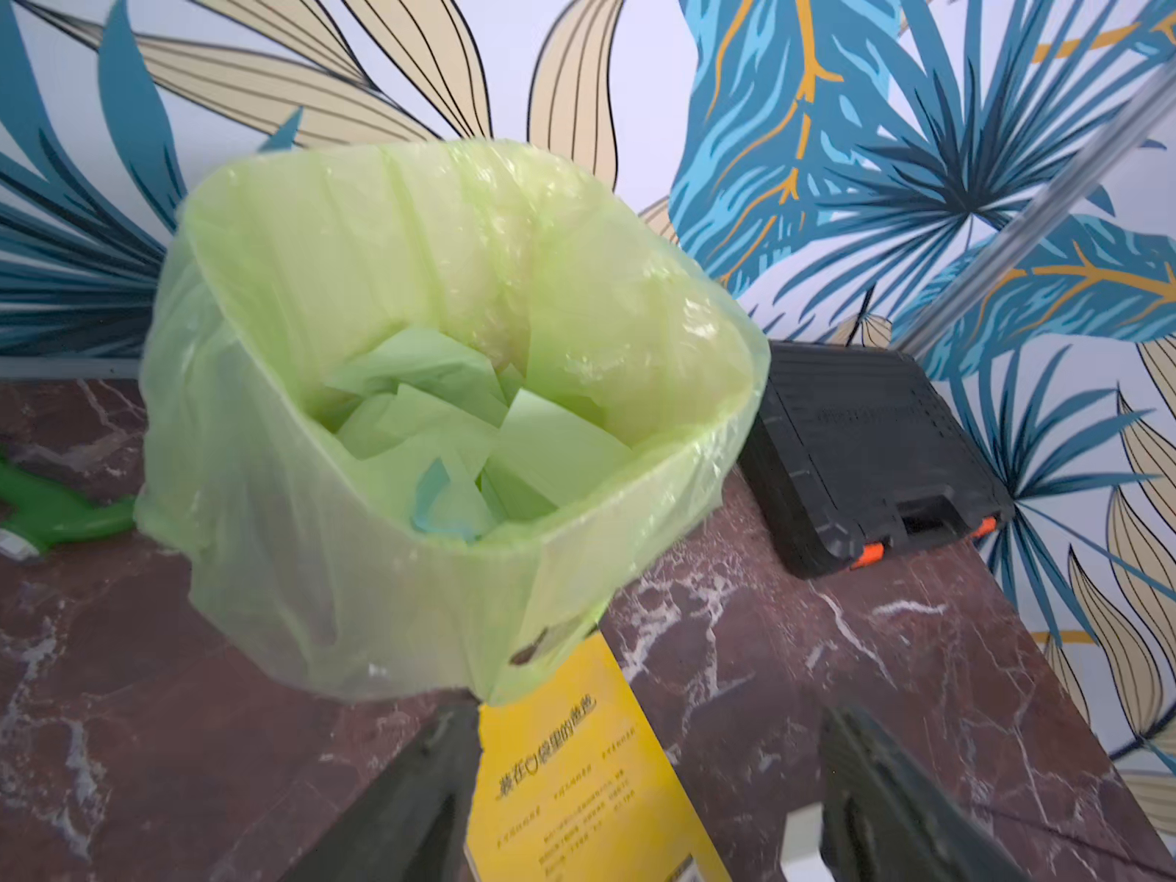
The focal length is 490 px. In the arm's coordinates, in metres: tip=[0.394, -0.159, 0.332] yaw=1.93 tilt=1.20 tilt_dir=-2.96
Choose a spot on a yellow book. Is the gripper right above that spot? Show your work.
Yellow book: pixel (583, 810)
Where the gripper would land: (445, 829)
Offset right in the picture ≈ 0.086 m
Offset up in the picture ≈ 0.011 m
Picture right, in the arm's axes = (cos(yaw), sin(yaw)) = (cos(1.93), sin(1.93)) = (-0.352, 0.936)
Picture up, in the arm's axes = (-sin(yaw), cos(yaw)) = (-0.936, -0.352)
Move = offset right × picture right + offset up × picture up = 0.086 × (-0.352, 0.936) + 0.011 × (-0.936, -0.352) = (-0.041, 0.077) m
New position = tip + move = (0.394, -0.159) + (-0.041, 0.077) = (0.353, -0.082) m
Length of the move = √((-0.041)² + 0.077²) = 0.087 m
Lined up (within 0.02 m)? 0.087 ≥ 0.02, so no
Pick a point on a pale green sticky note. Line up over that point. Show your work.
Pale green sticky note: pixel (417, 414)
Where the gripper would land: (445, 829)
Offset right in the picture ≈ -0.081 m
Offset up in the picture ≈ 0.191 m
Picture right, in the arm's axes = (cos(yaw), sin(yaw)) = (cos(1.93), sin(1.93)) = (-0.352, 0.936)
Picture up, in the arm's axes = (-sin(yaw), cos(yaw)) = (-0.936, -0.352)
Move = offset right × picture right + offset up × picture up = -0.081 × (-0.352, 0.936) + 0.191 × (-0.936, -0.352) = (-0.150, -0.143) m
New position = tip + move = (0.394, -0.159) + (-0.150, -0.143) = (0.244, -0.302) m
Length of the move = √((-0.150)² + (-0.143)²) = 0.207 m
Already lined up (within 0.02 m)? 0.207 ≥ 0.02, so no
